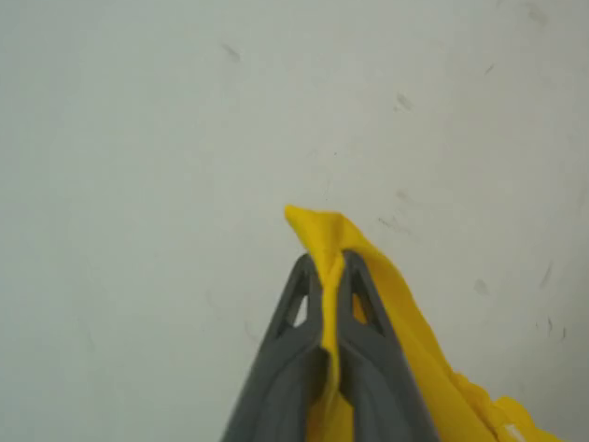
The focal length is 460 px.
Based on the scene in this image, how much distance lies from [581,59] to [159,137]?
302 millimetres

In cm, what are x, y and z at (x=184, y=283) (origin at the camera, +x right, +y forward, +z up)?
(-8.1, 35.8, -4.6)

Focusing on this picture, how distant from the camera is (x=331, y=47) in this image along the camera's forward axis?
1.002 ft

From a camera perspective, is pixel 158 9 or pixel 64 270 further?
pixel 64 270

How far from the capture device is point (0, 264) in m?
0.34

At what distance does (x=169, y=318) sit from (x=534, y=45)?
0.33 meters

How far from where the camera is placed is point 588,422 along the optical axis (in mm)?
425

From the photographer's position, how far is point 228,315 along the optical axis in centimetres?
36.9

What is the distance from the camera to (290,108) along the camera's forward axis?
0.31 m

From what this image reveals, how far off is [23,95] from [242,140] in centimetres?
13.8

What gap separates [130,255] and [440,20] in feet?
0.90

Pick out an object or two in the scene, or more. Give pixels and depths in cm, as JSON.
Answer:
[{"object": "scuffed pale wall", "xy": [31, 107], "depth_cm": 30.9}]

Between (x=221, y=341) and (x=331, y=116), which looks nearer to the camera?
(x=331, y=116)

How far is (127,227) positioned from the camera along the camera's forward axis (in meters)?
0.34

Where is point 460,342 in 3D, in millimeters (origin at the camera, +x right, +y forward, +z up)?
(141, 387, -104)

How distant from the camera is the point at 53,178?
32.6 cm

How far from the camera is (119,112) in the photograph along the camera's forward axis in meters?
0.31
